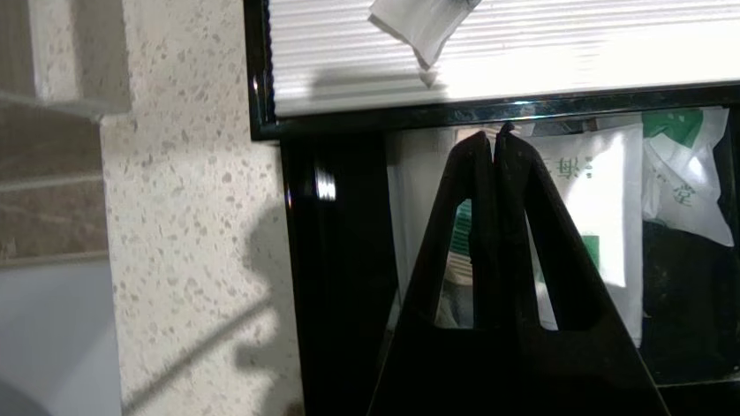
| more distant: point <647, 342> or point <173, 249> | Point <173, 249> |
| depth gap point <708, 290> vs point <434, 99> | 0.03 meters |
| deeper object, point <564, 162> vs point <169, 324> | Point <169, 324> |
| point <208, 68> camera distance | 0.30 meters |
